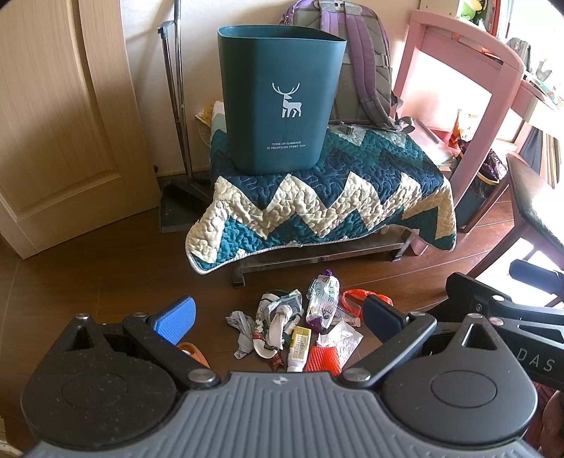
Question: Tell me the distance from the camera to the small yellow tube at (298, 347). In centimeters, please.
Answer: 66.7

Question: Which one is closer to the lens, the wooden floor at (88, 282) or the quilt at (317, 197), in this image?
Answer: quilt

Question: What's the camera's distance to the spot at (251, 289)? In centimeters, please.
Answer: 80.9

Question: In this image, which is closer: the spot at (477, 179) or the spot at (433, 187)?
Answer: spot at (433, 187)

Question: Estimate how far from the lens the spot at (460, 81) is. In centimeters, please.
Answer: 85.4

